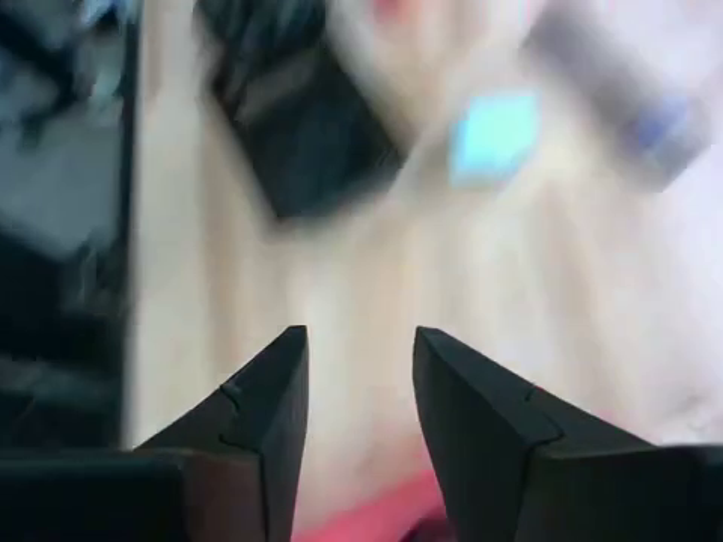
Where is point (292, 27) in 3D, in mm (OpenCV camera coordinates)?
(-52, -184, 366)

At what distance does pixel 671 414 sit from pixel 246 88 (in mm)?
365

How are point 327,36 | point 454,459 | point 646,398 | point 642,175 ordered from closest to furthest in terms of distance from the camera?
point 454,459, point 646,398, point 642,175, point 327,36

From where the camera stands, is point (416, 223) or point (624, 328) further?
point (416, 223)

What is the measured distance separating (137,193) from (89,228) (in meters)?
0.050

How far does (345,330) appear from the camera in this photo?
1.116 ft

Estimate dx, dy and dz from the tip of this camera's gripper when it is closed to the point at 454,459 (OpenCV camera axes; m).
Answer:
(0.013, 0.014, -0.027)

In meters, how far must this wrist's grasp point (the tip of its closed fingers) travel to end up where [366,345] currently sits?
0.227

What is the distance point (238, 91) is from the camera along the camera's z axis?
1.276ft

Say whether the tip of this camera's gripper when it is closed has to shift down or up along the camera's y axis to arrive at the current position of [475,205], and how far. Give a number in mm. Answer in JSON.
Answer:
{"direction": "up", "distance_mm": 63}

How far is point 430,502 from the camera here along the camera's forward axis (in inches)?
11.83

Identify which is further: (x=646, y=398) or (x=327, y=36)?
(x=327, y=36)

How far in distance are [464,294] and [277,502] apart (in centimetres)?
27.1

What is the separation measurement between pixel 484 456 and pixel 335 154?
0.328 metres

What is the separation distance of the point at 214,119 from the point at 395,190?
0.176 meters

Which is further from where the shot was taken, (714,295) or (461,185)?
(461,185)

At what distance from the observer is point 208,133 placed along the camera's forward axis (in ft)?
1.352

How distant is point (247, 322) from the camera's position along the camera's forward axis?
0.357m

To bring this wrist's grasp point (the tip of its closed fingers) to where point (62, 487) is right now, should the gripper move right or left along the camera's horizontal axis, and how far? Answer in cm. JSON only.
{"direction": "left", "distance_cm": 2.3}

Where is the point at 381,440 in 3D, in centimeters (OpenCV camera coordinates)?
(1.2, 10.8, 31.6)

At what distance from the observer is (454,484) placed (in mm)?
83

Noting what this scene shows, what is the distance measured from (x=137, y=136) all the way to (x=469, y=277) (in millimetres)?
319

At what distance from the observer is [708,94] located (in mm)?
330

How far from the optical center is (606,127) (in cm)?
33.9

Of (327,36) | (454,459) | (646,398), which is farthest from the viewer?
(327,36)

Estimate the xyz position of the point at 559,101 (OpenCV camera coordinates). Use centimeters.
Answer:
(13.7, -11.8, 35.1)

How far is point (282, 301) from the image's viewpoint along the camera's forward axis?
1.167 ft
